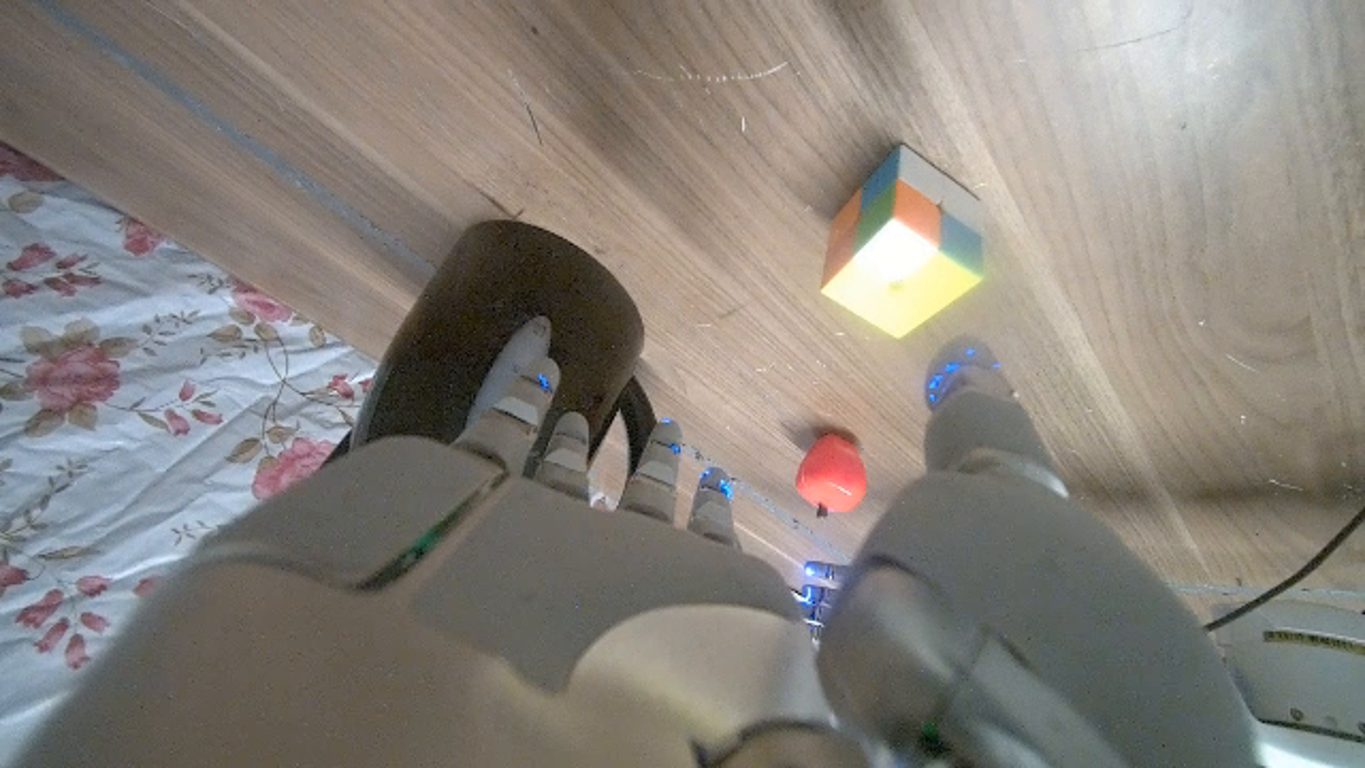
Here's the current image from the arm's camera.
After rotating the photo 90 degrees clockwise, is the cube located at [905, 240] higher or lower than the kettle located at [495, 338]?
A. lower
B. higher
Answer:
A.
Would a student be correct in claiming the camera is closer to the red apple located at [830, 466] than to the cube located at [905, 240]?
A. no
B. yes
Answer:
A.
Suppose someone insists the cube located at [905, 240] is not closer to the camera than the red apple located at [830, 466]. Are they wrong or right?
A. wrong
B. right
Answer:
A.
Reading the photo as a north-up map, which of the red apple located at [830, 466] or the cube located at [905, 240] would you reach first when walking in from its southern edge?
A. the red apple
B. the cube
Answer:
A.
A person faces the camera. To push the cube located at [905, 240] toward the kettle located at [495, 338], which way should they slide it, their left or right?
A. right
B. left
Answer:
A.
